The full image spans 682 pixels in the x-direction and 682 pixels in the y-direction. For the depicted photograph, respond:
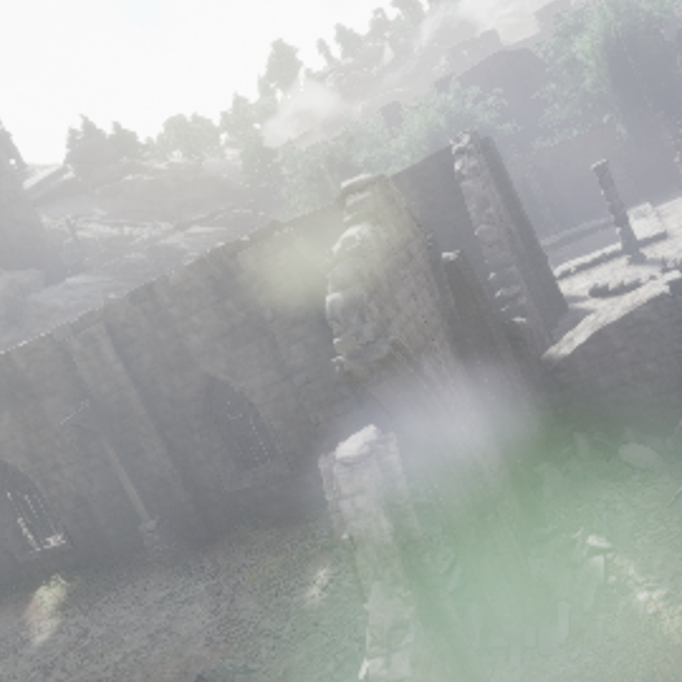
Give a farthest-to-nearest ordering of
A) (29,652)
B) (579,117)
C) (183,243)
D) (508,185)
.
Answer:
(183,243) > (579,117) > (508,185) > (29,652)

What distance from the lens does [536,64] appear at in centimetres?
5596

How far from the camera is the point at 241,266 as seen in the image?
20.0 meters

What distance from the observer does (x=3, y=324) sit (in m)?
49.8

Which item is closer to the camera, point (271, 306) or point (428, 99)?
point (271, 306)

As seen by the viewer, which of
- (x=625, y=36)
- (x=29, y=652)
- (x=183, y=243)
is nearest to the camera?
(x=29, y=652)

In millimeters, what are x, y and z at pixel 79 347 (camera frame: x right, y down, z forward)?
(-6834, 141, 21531)

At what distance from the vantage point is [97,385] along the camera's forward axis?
2177 centimetres

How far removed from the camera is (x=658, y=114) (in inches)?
1595

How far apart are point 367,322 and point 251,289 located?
9.38 meters

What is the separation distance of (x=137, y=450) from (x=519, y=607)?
1243 centimetres

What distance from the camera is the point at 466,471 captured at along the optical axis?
1250 centimetres

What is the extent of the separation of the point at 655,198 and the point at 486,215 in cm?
2329

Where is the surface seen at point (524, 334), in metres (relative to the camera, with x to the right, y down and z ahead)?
(4.20, -0.16, 18.27)

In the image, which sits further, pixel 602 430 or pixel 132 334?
pixel 132 334

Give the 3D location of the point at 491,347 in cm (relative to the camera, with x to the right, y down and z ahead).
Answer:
(337, 12, 1786)

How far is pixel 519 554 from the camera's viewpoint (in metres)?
13.0

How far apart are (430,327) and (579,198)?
34.6 meters

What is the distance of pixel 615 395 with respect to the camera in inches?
725

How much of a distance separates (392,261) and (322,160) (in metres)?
41.4

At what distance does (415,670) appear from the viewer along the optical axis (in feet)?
28.1

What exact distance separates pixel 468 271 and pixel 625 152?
30936 mm

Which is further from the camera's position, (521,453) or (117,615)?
(117,615)
